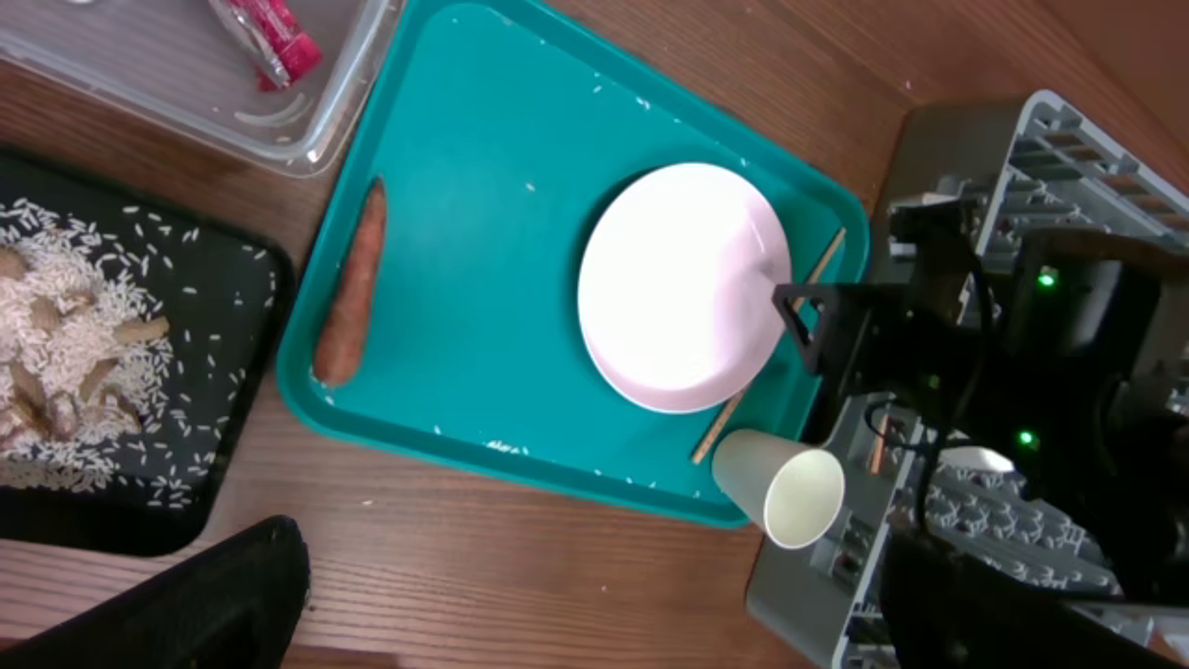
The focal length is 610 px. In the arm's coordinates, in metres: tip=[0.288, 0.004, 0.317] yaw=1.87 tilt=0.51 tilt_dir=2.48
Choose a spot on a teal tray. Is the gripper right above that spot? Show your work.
Teal tray: pixel (517, 121)
Spot straight below the gripper: (385, 308)
Offset right in the image ≈ 0.089 m
Offset up in the image ≈ 0.121 m
Image right, in the arm's axes = (cos(yaw), sin(yaw)) = (cos(1.87), sin(1.87)) = (-0.295, 0.956)
Image up, in the arm's axes = (-sin(yaw), cos(yaw)) = (-0.956, -0.295)
Move = offset right * image right + offset up * image up = 0.089 * (-0.295, 0.956) + 0.121 * (-0.956, -0.295) = (-0.142, 0.049) m
Goal = tip + move = (0.288, 0.004) + (-0.142, 0.049) = (0.146, 0.053) m
Distance to move = sqrt((-0.142)^2 + 0.049^2) = 0.150 m
Lined up (within 0.02 m)? 0.150 >= 0.02, so no
